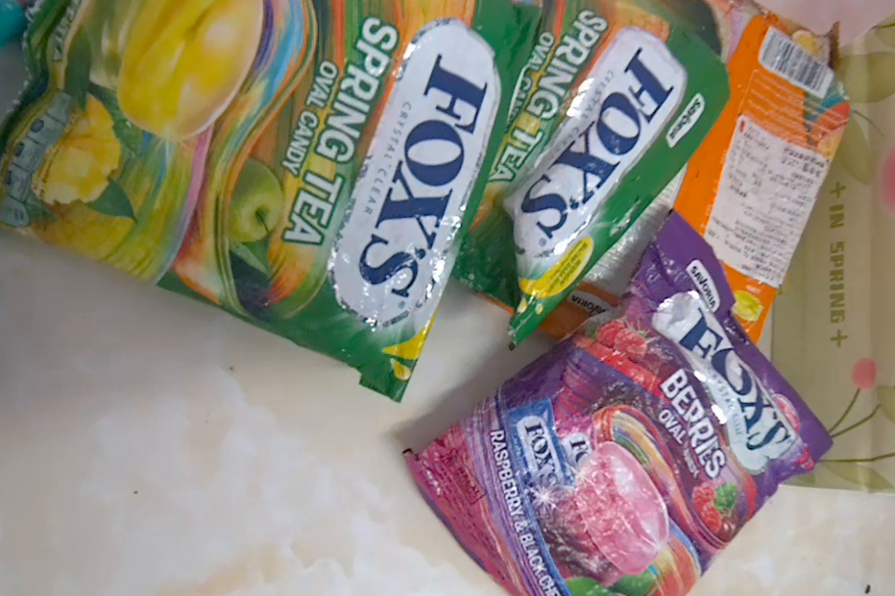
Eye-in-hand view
[request] To slide the green-yellow snack pouch @ x=247, y=139 horizontally in the image until it touches the purple pouch @ x=612, y=467, which way does the green-yellow snack pouch @ x=247, y=139 move, left or right?
[reply] right
[request] A scanner reads this picture one horizontal line at a time, beginning with the top line. Which of the purple pouch @ x=612, y=467 or the green-yellow snack pouch @ x=247, y=139 does it reach first?
[reply] the green-yellow snack pouch
[request] If the aim is to nudge the purple pouch @ x=612, y=467 so it ends up nearer the green-yellow snack pouch @ x=247, y=139, should the gripper contact the purple pouch @ x=612, y=467 on its left or right side from the camera's perspective?
[reply] right
[request] In top-left-origin pixel coordinates, is the y of the green-yellow snack pouch @ x=247, y=139 minus the y of the purple pouch @ x=612, y=467 negative or positive?
[reply] negative
